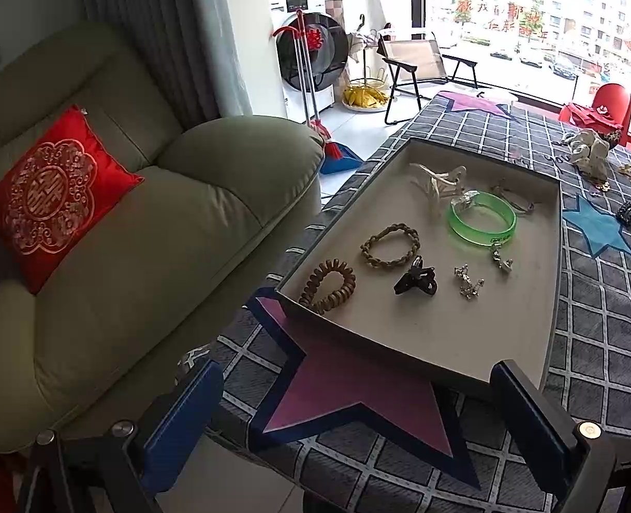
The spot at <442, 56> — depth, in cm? 154.7 centimeters
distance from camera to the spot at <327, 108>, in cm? 207.3 centimeters
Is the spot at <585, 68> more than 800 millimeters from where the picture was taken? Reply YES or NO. YES
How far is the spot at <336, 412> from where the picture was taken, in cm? 20.6 centimeters
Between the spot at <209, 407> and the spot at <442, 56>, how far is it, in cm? 207.5 centimeters
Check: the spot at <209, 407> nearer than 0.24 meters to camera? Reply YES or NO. YES
